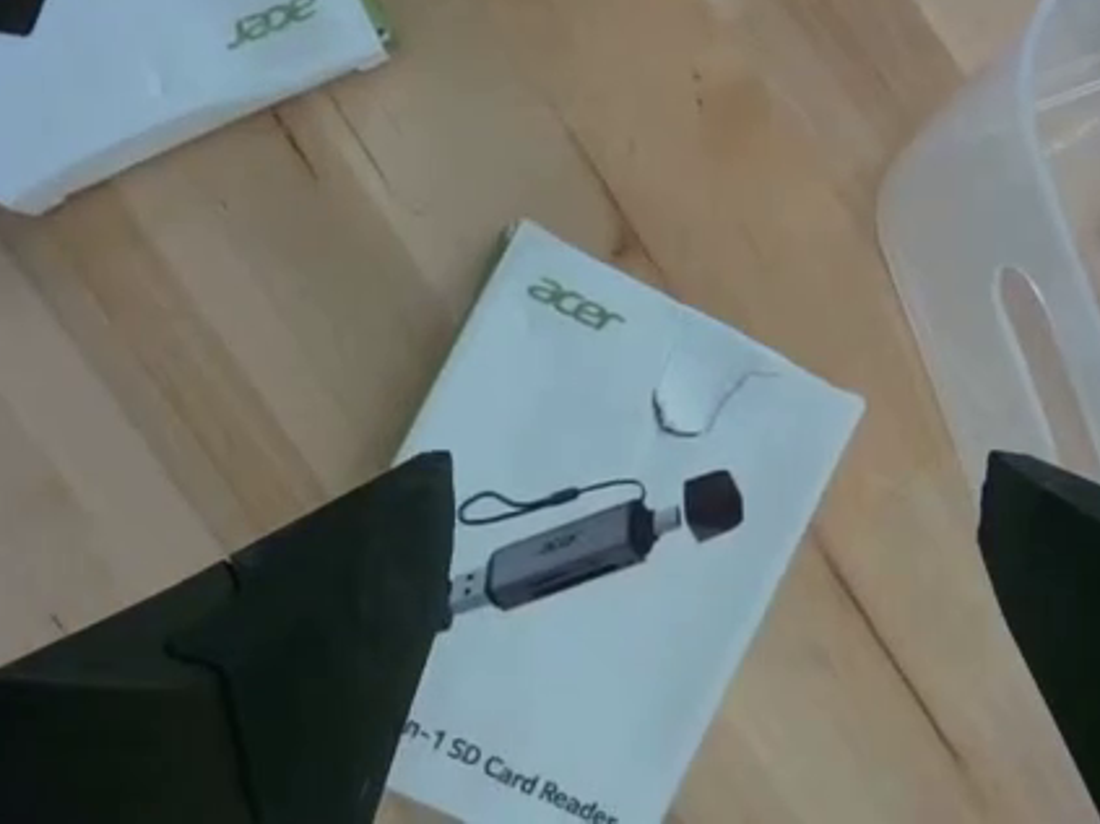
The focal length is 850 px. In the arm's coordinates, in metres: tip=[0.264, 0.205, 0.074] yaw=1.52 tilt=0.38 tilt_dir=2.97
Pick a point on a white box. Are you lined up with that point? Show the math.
White box: at (206, 19)
Going straight down, the gripper lands at: (689, 451)
Gap right in the image ≈ -0.100 m
Gap up in the image ≈ 0.089 m
Image right, in the arm's axes = (cos(yaw), sin(yaw)) = (cos(1.52), sin(1.52)) = (0.051, 0.999)
Image up, in the arm's axes = (-sin(yaw), cos(yaw)) = (-0.999, 0.051)
Move = gap right × image right + gap up × image up = -0.100 × (0.051, 0.999) + 0.089 × (-0.999, 0.051) = (-0.094, -0.095) m
Target = tip + move = (0.264, 0.205) + (-0.094, -0.095) = (0.170, 0.110) m
Distance to move = √((-0.094)² + (-0.095)²) = 0.134 m
Lined up (within 0.02 m)? 0.134 ≥ 0.02, so no
